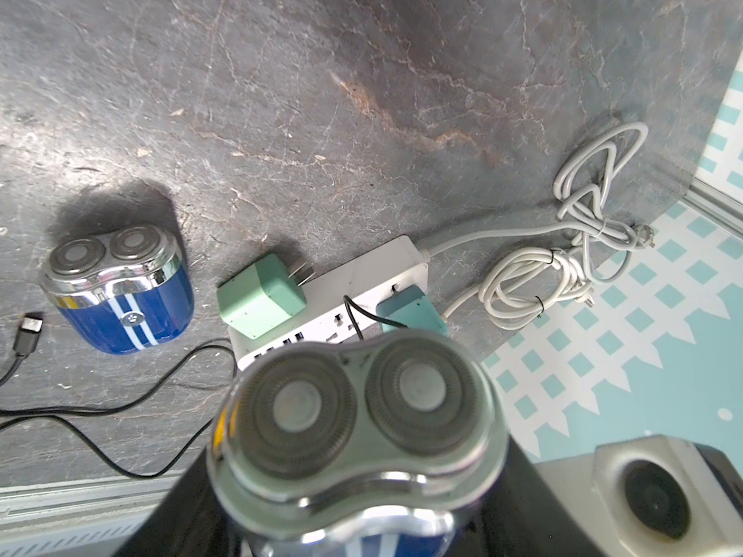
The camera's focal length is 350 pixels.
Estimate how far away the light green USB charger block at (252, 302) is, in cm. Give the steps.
Physical span ~ 4.8 cm
Edges: (224, 321), (291, 277)
Span in pixels = sqrt((291 - 224)**2 + (321 - 277)**2) = 80 px
Depth = focal length * physical span / span in pixels = 350 * 4.8 / 80 = 21.0 cm
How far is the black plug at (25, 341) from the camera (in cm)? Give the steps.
Physical span ~ 2.6 cm
Edges: (21, 357), (33, 313)
Span in pixels = sqrt((33 - 21)**2 + (357 - 313)**2) = 46 px
Depth = focal length * physical span / span in pixels = 350 * 2.6 / 46 = 19.8 cm
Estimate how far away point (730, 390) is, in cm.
52.4
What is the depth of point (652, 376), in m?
0.575
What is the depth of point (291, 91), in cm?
17.5
